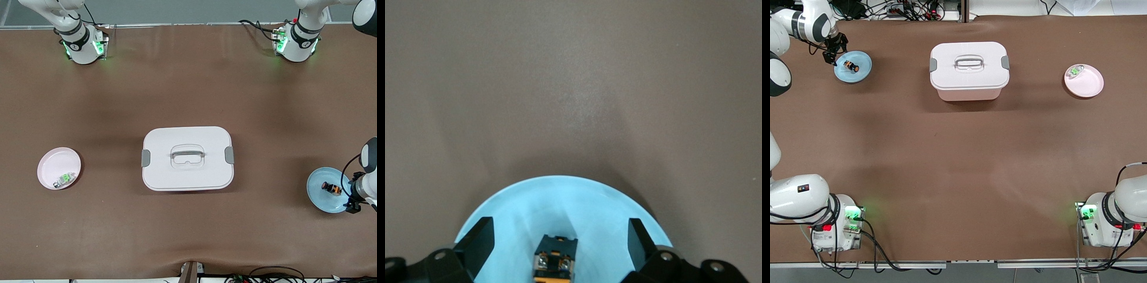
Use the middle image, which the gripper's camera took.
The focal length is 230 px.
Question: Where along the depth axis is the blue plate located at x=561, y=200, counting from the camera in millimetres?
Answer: 186

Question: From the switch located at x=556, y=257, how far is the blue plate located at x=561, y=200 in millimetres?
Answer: 43

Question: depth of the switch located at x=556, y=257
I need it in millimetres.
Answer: 163

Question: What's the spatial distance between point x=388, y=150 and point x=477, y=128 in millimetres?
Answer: 86

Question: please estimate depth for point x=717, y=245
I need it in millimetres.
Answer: 184

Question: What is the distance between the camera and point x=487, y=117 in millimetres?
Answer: 199

